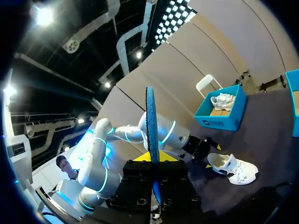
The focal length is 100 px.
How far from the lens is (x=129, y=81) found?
1693 mm

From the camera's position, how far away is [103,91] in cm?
517.8

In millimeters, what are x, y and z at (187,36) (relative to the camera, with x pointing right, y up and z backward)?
(674, 1679, -1537)

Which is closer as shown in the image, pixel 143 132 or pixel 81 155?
pixel 143 132

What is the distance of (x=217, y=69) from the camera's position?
1.728 m

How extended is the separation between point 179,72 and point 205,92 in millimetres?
711

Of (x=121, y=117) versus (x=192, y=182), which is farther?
(x=121, y=117)

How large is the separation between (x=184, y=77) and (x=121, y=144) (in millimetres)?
1930

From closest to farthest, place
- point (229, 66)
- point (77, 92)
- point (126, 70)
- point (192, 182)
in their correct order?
1. point (192, 182)
2. point (229, 66)
3. point (77, 92)
4. point (126, 70)

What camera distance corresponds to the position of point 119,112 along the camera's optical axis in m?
1.746

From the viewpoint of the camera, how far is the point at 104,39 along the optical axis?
272.4 centimetres

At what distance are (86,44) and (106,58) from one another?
1.661m

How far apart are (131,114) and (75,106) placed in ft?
15.534

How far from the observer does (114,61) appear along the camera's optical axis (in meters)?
4.572

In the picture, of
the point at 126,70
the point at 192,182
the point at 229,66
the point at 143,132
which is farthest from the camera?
the point at 126,70

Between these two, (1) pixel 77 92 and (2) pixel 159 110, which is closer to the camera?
(2) pixel 159 110

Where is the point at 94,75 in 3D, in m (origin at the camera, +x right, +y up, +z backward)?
(-3.240, 2.085, -4.097)

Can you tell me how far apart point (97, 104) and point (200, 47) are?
5.872 metres

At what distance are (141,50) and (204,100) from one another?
18.161 feet

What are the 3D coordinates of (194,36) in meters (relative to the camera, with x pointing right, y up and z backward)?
(0.821, 1.701, -1.501)

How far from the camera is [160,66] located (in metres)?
1.821

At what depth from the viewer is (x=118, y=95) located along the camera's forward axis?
1.643 meters

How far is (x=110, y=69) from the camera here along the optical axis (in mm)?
4800
